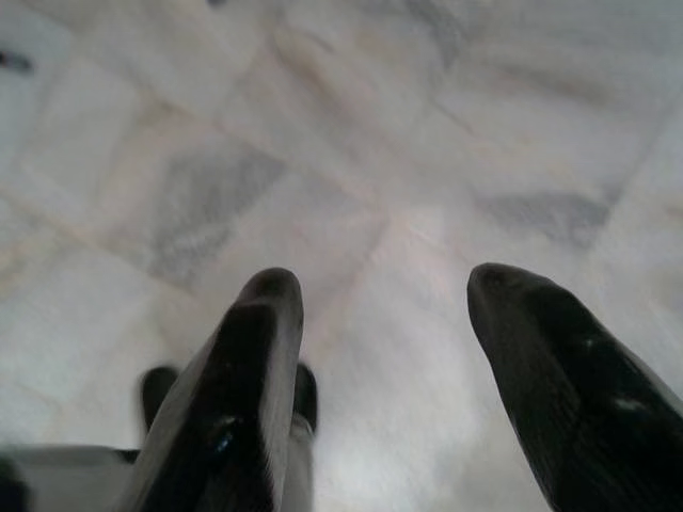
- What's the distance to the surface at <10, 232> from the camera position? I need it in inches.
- 26.6 in.
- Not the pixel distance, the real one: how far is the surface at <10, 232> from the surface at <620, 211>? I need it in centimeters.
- 95.4 cm.
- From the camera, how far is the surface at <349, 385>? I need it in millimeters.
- 622 mm.
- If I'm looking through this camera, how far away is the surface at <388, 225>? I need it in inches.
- 25.9 in.
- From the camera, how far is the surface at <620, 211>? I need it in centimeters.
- 66.0 cm.
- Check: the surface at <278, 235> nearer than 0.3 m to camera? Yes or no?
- No.
